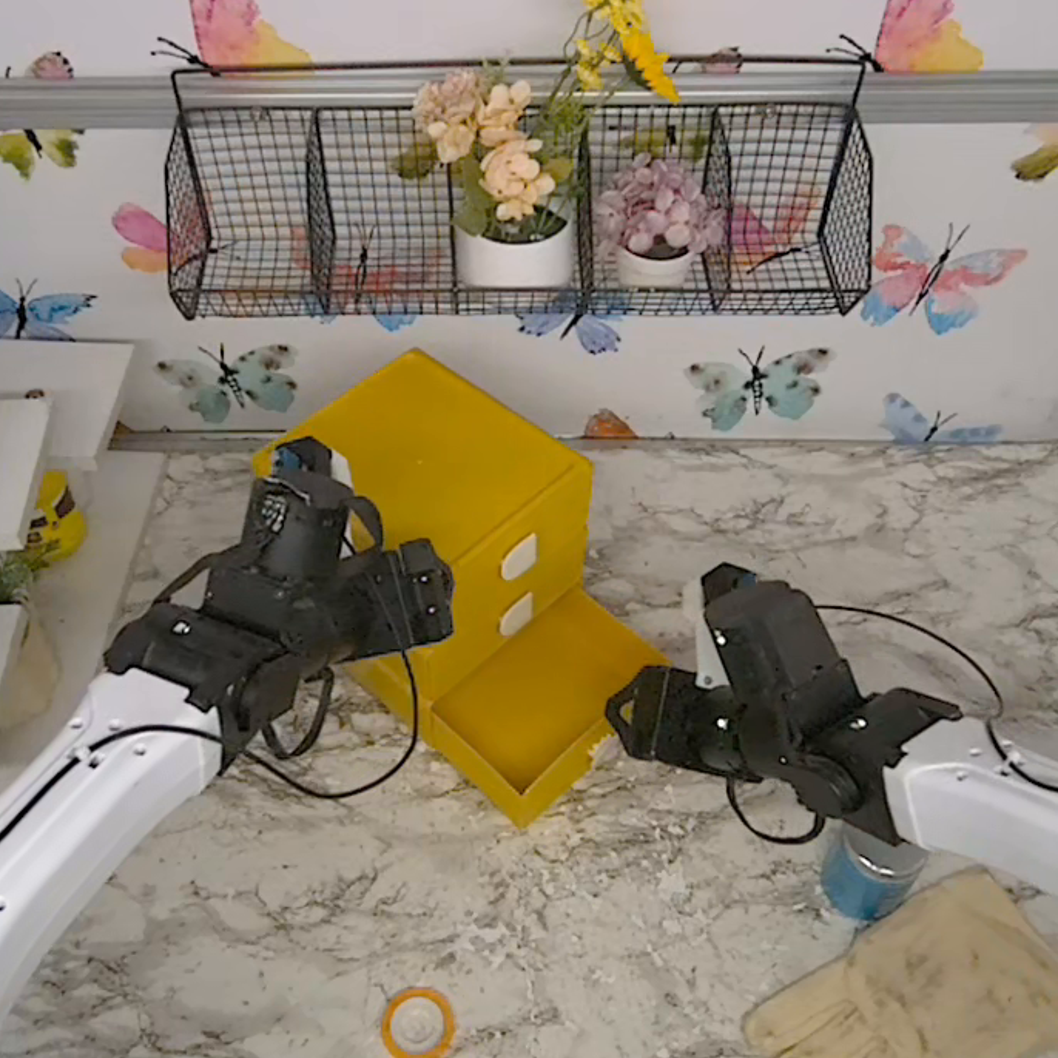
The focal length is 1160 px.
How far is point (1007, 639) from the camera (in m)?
1.084
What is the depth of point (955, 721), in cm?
63.7
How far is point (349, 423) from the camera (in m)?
0.947
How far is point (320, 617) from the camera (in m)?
0.683
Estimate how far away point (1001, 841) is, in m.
0.570
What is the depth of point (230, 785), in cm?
98.3
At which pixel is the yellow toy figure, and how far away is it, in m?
(57, 522), 1.079 m
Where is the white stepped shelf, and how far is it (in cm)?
(19, 583), 95.8 cm
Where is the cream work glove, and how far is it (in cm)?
(879, 1037), 84.7 cm
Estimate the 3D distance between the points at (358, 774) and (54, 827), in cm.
52.2
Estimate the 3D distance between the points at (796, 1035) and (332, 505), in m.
0.532
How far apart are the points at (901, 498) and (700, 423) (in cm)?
22.1
